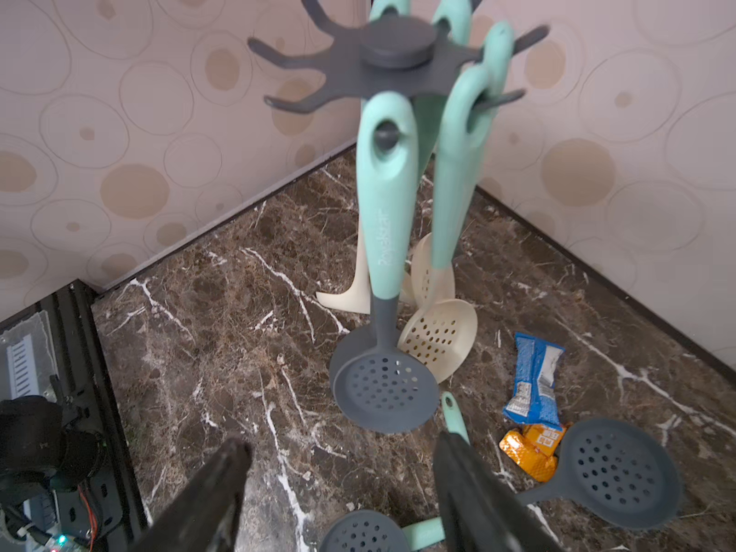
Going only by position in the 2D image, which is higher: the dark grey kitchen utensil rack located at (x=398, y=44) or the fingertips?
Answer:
the dark grey kitchen utensil rack located at (x=398, y=44)
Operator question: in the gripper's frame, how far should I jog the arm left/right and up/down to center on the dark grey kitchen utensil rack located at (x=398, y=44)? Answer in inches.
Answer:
0.7 right, 4.2 up
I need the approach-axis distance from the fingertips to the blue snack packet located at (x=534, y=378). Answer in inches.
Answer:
9.6
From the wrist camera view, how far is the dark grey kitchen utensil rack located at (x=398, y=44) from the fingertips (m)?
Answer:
0.124
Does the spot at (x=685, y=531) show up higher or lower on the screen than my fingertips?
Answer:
lower
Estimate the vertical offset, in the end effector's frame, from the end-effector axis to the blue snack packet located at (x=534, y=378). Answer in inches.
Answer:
8.1 down
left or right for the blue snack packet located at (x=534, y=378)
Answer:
right
